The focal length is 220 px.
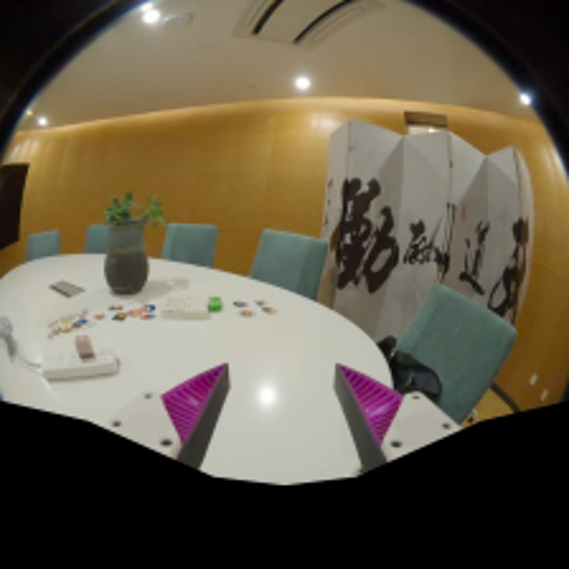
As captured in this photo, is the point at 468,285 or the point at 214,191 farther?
the point at 214,191

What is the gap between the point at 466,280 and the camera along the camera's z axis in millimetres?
1076

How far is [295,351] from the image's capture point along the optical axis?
0.541 metres

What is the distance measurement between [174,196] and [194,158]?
1.951 feet

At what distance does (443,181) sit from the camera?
988mm

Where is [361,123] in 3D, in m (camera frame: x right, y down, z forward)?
(0.531, -1.105, 1.161)

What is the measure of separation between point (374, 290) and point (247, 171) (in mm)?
2090

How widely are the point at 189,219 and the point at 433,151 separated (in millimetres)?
2845

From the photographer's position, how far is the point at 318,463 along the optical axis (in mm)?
241

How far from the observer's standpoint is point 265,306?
0.803 meters

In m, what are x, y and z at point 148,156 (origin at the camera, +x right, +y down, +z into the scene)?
(-1.967, -1.839, 2.340)

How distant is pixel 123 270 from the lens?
645mm

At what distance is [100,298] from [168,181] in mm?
2579

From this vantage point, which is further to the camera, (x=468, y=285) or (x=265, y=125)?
(x=265, y=125)

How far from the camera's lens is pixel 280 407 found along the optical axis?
35.5 centimetres

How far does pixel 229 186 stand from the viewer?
2.597 meters

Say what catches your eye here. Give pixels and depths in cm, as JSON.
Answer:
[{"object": "white table", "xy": [255, 344], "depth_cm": 55.4}]

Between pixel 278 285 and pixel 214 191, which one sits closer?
pixel 278 285
